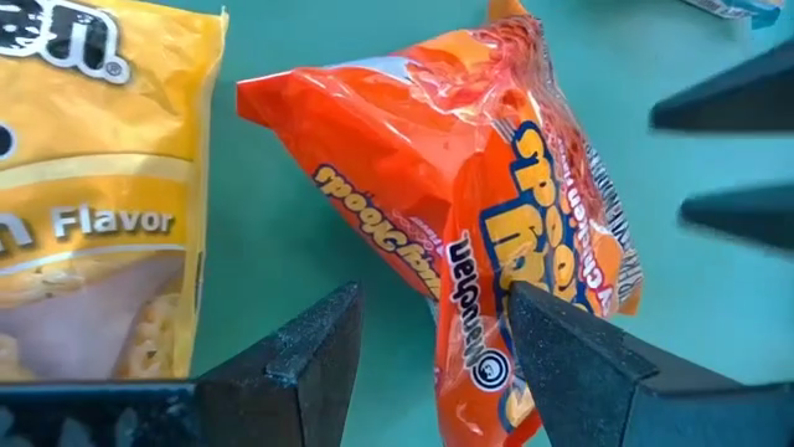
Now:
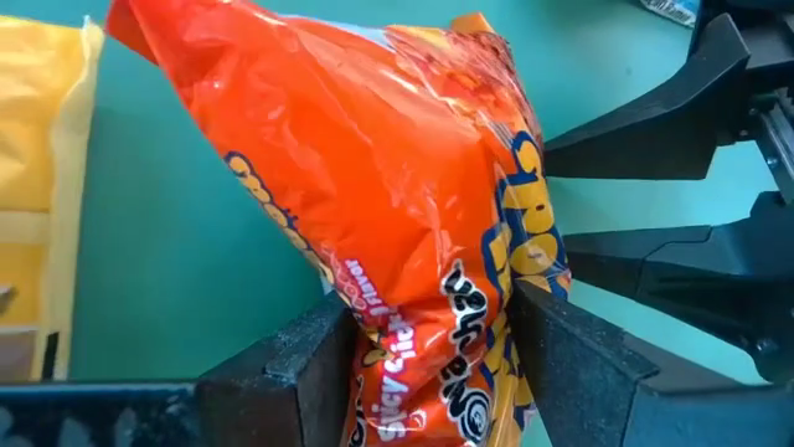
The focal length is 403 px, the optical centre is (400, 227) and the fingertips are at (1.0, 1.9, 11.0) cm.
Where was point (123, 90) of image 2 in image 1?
[235, 53]
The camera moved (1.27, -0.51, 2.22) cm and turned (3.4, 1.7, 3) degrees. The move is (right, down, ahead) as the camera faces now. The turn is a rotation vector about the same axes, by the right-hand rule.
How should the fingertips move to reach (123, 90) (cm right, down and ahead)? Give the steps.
Same point in image 1: (235, 53)
Lens distortion: small
Without the rotation = (235, 53) rotated by (-3.4, -1.7, -3) degrees = (217, 88)
Disparity in x = 217 - 123 = 94 px
Pixels from centre = 217 - 400 = -183 px
Depth = (focal length * move right - pixels from centre * move ahead) / disparity = (403 * 1.27 - (-183) * 2.22) / 94 = (511.81 - (-406.26)) / 94 = 918.07 / 94 = 9.8 cm
Right of the camera = (x - centre x) * depth / focal length = (123 - 400) * 9.8 / 403 = -6.7 cm
Down from the camera = (y - centre y) * depth / focal length = (90 - 227) * 9.8 / 403 = -3.3 cm
From the fingertips = (right, down, depth) - fingertips = (-6.7, -3.3, 9.8) - (1.0, 1.9, 11.0) = (-7.7, -5.2, -1.2) cm
Would closing now pinch that exact spot? no
